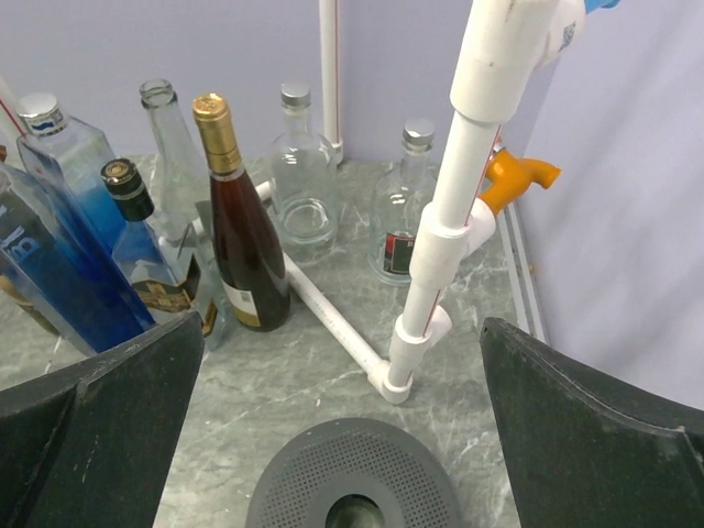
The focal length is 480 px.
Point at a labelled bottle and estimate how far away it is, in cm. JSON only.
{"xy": [66, 151], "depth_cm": 40.9}
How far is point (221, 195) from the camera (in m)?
0.441
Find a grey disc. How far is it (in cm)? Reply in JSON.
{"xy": [354, 475], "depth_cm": 45.7}
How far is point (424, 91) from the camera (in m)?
0.710
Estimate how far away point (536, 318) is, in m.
0.654
